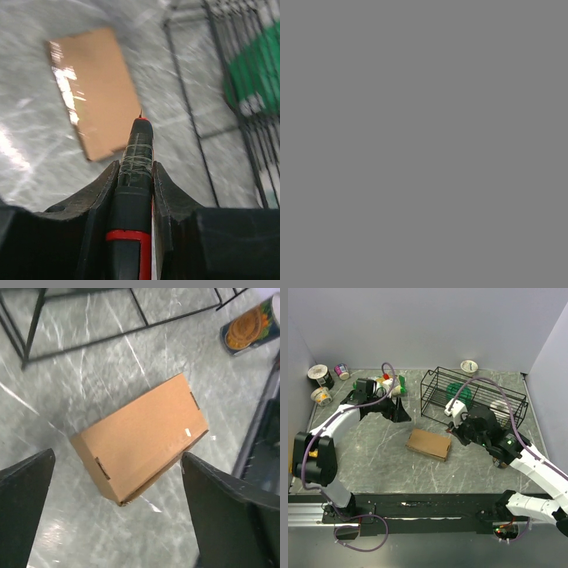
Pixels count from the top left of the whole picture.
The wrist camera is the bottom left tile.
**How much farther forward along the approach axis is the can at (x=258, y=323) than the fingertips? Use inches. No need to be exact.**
13 in

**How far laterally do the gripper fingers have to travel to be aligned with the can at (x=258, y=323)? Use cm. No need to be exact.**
24 cm to the right

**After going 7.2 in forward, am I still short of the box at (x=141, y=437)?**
no

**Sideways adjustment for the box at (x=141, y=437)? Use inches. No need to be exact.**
1 in to the right

